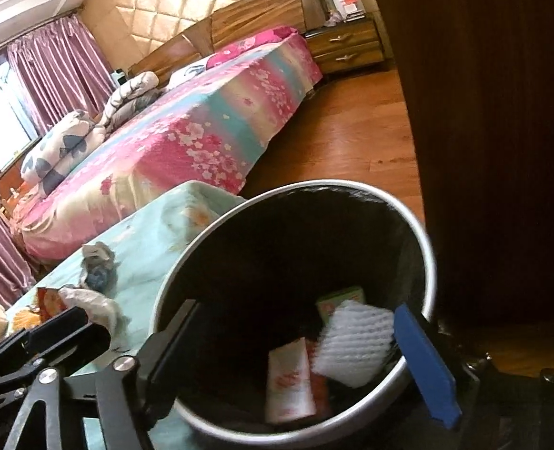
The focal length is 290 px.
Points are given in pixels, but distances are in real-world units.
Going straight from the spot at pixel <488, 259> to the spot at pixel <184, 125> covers 863 mm.
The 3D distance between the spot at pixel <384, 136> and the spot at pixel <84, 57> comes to 3139 mm.
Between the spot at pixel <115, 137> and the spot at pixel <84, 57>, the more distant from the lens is the spot at pixel <84, 57>.
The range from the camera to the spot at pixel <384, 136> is 1129 mm.
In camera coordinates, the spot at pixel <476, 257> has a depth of 306 mm.
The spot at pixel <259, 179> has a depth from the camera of 1211 mm.
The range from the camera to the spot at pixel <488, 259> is 301 mm.
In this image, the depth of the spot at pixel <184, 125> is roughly 854 mm.
